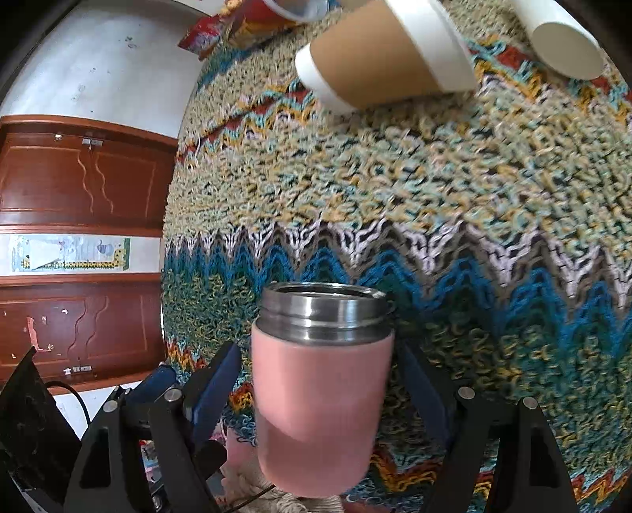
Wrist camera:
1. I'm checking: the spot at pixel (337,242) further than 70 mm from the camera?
Yep
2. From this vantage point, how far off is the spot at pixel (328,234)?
14.4 cm
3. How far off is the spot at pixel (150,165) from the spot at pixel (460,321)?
229.9 cm
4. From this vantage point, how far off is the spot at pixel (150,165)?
153.7 cm
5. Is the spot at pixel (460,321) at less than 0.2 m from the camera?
Yep
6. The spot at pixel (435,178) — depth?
10.7 cm
